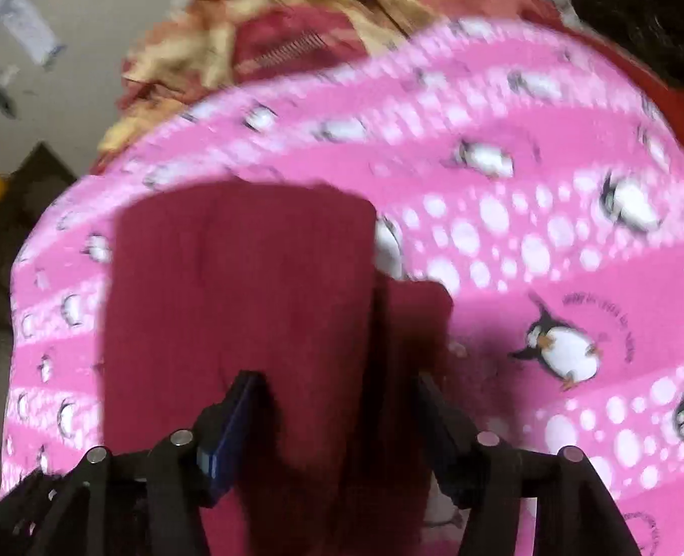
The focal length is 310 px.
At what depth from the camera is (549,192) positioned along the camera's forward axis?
16.1 centimetres

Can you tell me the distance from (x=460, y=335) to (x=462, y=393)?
1.33 inches

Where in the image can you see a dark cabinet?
(12, 211)

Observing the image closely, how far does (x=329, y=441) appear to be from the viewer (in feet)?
0.343

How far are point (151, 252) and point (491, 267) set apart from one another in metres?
0.204

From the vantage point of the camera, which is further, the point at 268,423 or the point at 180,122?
the point at 180,122

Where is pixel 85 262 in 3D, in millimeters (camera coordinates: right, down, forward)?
(-302, -24, 272)

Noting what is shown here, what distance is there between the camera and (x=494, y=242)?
17.3cm

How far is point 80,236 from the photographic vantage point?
276 millimetres

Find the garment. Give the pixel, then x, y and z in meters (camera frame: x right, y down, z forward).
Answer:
(238, 302), at (-0.046, 0.011, 0.132)

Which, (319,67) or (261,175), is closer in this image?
(261,175)

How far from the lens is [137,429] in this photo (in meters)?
0.131

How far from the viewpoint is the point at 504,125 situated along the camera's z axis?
7.55 inches

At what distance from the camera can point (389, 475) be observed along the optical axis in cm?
11.5

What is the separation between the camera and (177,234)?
153 millimetres

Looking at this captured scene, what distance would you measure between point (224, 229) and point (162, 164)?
244 millimetres

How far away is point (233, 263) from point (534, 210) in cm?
17.8

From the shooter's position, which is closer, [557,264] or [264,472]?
[264,472]

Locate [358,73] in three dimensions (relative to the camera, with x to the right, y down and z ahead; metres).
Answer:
(0.022, -0.247, 0.313)
